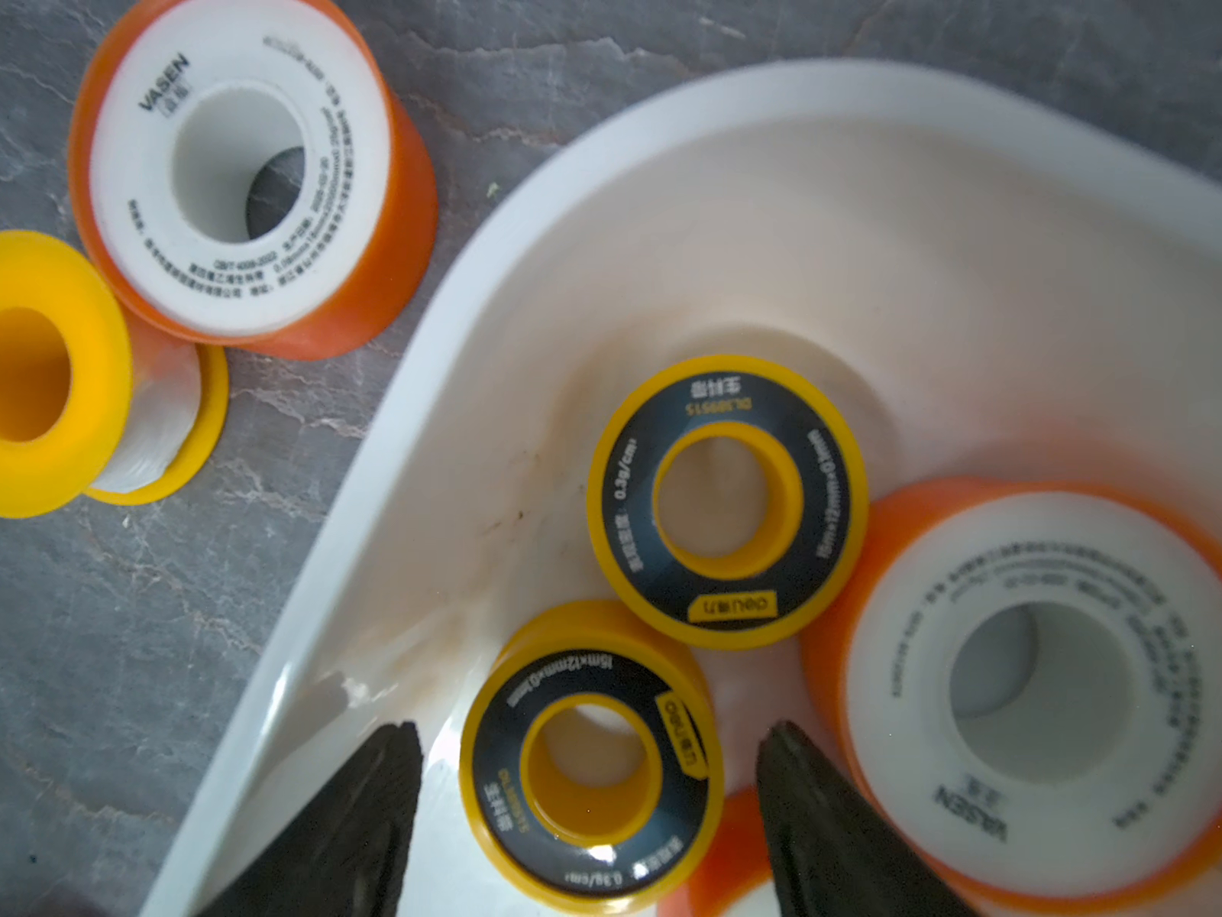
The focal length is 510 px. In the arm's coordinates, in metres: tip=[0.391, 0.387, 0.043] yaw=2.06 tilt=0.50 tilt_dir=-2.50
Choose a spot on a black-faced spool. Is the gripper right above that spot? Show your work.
Black-faced spool: pixel (503, 795)
Spot straight below the gripper: (593, 724)
Gap right in the picture ~ -0.018 m
Gap up in the picture ~ -0.014 m
Picture right, in the arm's axes = (cos(yaw), sin(yaw)) = (cos(2.06), sin(2.06)) = (-0.470, 0.883)
Picture up, in the arm's axes = (-sin(yaw), cos(yaw)) = (-0.883, -0.470)
Move = gap right * picture right + gap up * picture up = -0.018 * (-0.470, 0.883) + (-0.014) * (-0.883, -0.470) = (0.021, -0.009) m
Goal = tip + move = (0.391, 0.387) + (0.021, -0.009) = (0.412, 0.378) m
Distance to move = sqrt(0.021**2 + (-0.009)**2) = 0.023 m
Lined up (within 0.02 m)? 0.023 >= 0.02, so no
